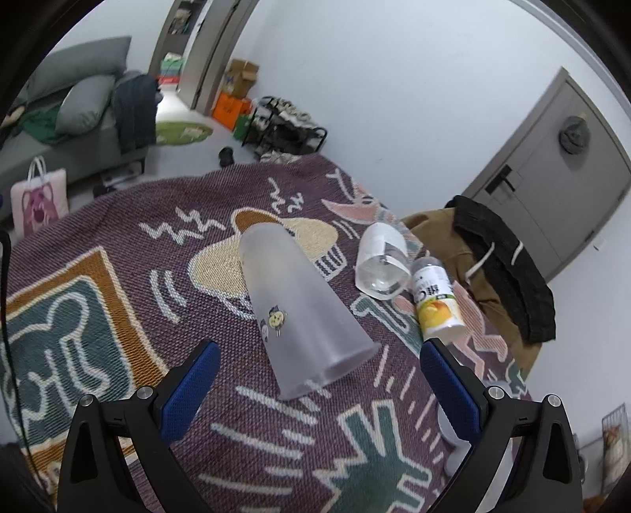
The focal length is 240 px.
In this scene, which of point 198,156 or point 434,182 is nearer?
point 434,182

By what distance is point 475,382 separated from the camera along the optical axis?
0.07m

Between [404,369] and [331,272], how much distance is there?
0.508 feet

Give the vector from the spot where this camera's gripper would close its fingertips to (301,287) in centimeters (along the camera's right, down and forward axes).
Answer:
(-1.5, -2.5, 5.5)

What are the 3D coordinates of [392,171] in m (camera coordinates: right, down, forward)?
(0.515, -0.699, 1.540)

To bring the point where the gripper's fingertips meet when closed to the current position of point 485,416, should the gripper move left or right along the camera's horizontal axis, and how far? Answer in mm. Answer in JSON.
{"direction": "right", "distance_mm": 52}

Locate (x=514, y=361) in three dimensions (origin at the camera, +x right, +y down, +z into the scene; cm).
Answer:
(40.4, 18.6, 35.7)

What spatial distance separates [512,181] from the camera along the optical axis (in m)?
1.09

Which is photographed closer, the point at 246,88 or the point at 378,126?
the point at 378,126

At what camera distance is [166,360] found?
15.9 centimetres

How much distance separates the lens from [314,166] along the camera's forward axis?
0.43 meters

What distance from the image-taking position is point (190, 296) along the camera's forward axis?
0.20m

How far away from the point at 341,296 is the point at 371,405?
0.13 m

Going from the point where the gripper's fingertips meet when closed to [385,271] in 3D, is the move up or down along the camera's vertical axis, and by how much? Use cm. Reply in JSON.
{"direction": "up", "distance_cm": 3.7}

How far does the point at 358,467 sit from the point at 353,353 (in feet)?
0.43

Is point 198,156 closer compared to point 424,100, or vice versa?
point 424,100

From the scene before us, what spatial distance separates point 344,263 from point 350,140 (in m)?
1.60

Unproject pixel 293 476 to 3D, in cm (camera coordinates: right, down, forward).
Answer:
(-2.1, 16.7, 14.5)

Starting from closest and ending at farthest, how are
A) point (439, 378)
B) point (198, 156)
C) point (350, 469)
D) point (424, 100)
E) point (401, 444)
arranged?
point (439, 378), point (350, 469), point (401, 444), point (424, 100), point (198, 156)

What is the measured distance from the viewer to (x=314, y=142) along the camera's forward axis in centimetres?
167.8

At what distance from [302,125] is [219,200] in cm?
159.3

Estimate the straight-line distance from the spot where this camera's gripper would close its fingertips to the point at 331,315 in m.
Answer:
0.04

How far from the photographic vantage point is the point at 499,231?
530 mm

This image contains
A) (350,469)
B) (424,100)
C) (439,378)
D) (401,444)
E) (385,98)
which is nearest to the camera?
(439,378)

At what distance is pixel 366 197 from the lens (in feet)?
1.40

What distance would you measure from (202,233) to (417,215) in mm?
554

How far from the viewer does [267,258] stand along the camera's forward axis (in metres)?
0.21
